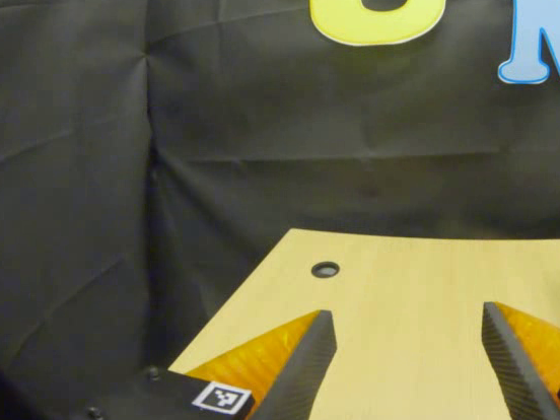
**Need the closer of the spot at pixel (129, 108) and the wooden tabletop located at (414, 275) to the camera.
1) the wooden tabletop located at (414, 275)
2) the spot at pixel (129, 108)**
1)

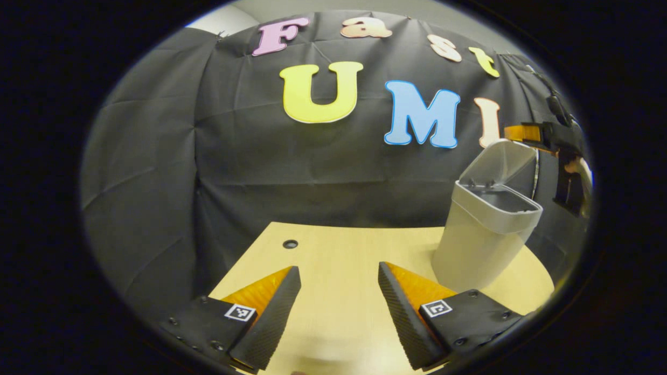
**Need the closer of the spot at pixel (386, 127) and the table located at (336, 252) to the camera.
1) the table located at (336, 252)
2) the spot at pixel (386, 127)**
1)

